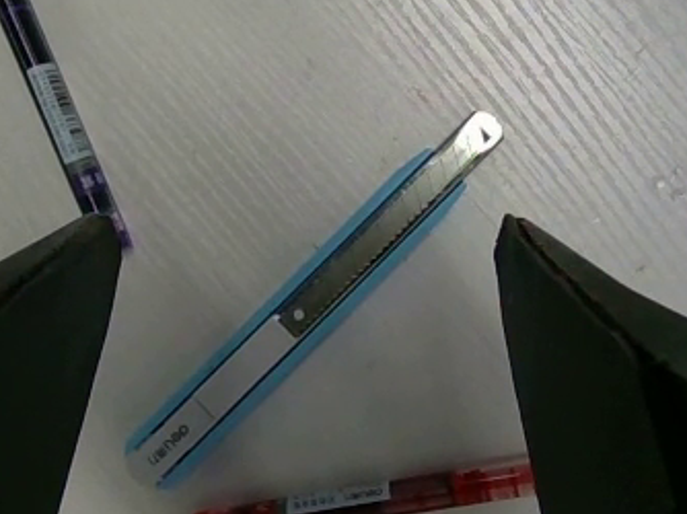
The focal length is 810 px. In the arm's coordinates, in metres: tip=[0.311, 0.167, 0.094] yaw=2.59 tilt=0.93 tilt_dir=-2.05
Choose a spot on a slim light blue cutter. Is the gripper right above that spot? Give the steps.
Slim light blue cutter: at (418, 196)
Where the gripper would land: (343, 218)
Offset right in the picture ≈ 0.022 m
Offset up in the picture ≈ 0.006 m
Picture right, in the arm's axes = (cos(yaw), sin(yaw)) = (cos(2.59), sin(2.59)) = (-0.852, 0.524)
Picture up, in the arm's axes = (-sin(yaw), cos(yaw)) = (-0.524, -0.852)
Move = offset right × picture right + offset up × picture up = 0.022 × (-0.852, 0.524) + 0.006 × (-0.524, -0.852) = (-0.022, 0.006) m
Target = tip + move = (0.311, 0.167) + (-0.022, 0.006) = (0.289, 0.173) m
Length of the move = √((-0.022)² + 0.006²) = 0.023 m
Lined up (within 0.02 m)? 0.023 ≥ 0.02, so no
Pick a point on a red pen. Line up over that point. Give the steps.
Red pen: at (447, 490)
Where the gripper would land: (343, 218)
Offset right in the picture ≈ 0.030 m
Offset up in the picture ≈ -0.075 m
Picture right, in the arm's axes = (cos(yaw), sin(yaw)) = (cos(2.59), sin(2.59)) = (-0.852, 0.524)
Picture up, in the arm's axes = (-sin(yaw), cos(yaw)) = (-0.524, -0.852)
Move = offset right × picture right + offset up × picture up = 0.030 × (-0.852, 0.524) + (-0.075) × (-0.524, -0.852) = (0.014, 0.080) m
Target = tip + move = (0.311, 0.167) + (0.014, 0.080) = (0.325, 0.247) m
Length of the move = √(0.014² + 0.080²) = 0.081 m
Lined up before moving (within 0.02 m)? 0.081 ≥ 0.02, so no
